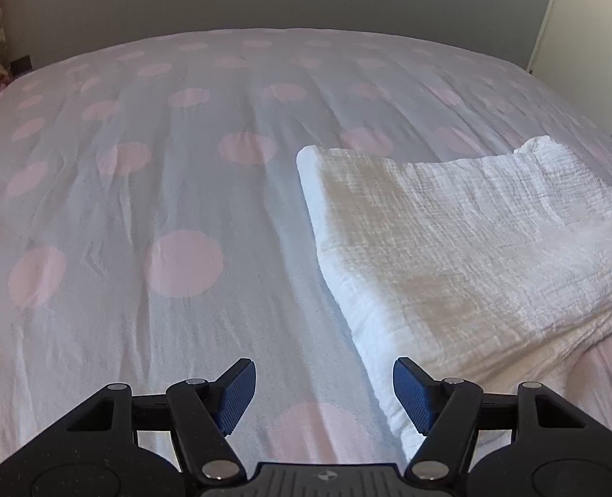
* **the point at (382, 71) camera range:** 65 cm
* **the point at (63, 428) camera range:** 6 cm
* **the point at (554, 216) camera range:** 34 cm
